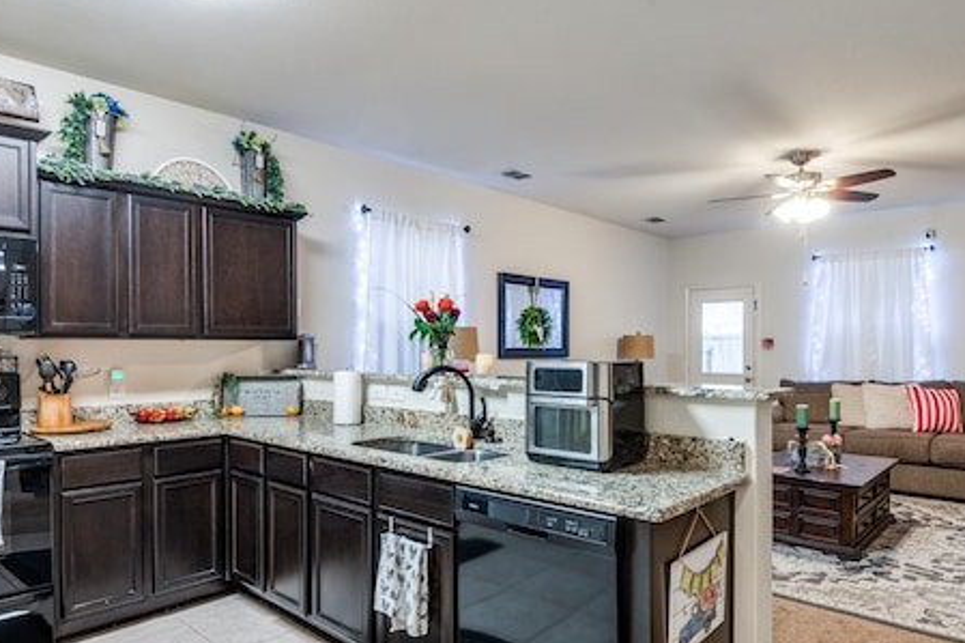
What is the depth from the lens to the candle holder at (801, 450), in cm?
424.6
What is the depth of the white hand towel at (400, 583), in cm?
237.4
